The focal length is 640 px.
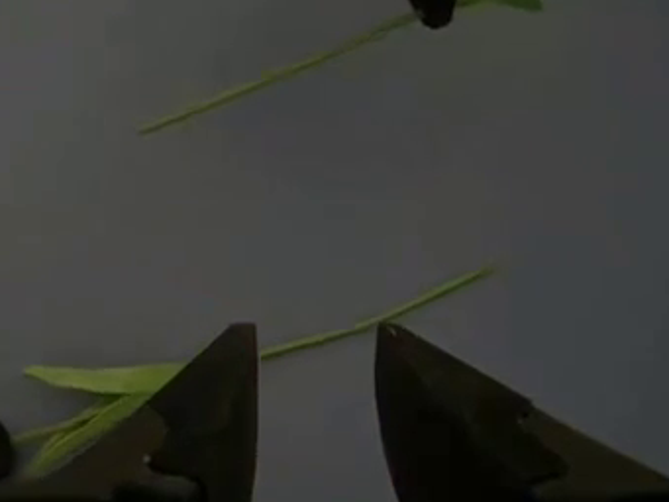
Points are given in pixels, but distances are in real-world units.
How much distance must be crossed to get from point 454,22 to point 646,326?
25.4 centimetres

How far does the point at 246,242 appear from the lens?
388 millimetres

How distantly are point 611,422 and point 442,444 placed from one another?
13.12 inches

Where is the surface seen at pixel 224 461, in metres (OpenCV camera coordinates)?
(-0.013, 0.024, 0.073)

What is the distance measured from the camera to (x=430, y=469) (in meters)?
0.08

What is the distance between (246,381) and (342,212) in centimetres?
32.5

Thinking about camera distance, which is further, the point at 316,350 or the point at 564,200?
the point at 564,200

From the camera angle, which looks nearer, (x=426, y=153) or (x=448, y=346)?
(x=448, y=346)

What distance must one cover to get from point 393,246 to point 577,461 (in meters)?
0.34

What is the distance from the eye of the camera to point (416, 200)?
1.372ft

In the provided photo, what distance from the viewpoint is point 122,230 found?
0.38 m

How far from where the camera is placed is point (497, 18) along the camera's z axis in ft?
1.63

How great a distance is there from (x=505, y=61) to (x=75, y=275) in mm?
337

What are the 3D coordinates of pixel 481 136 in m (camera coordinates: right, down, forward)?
(0.099, -0.078, 0.447)

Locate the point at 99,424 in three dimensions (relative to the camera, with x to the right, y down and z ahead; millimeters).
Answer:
(-124, 92, 324)

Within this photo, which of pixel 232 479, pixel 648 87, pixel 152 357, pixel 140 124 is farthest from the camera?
pixel 648 87

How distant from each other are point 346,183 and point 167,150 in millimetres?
119

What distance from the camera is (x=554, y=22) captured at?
50.3 centimetres

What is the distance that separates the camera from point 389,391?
0.325 feet

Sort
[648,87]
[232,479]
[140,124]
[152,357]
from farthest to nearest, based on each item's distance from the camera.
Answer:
1. [648,87]
2. [140,124]
3. [152,357]
4. [232,479]

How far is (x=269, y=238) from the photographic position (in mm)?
391

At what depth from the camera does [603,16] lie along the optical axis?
513mm
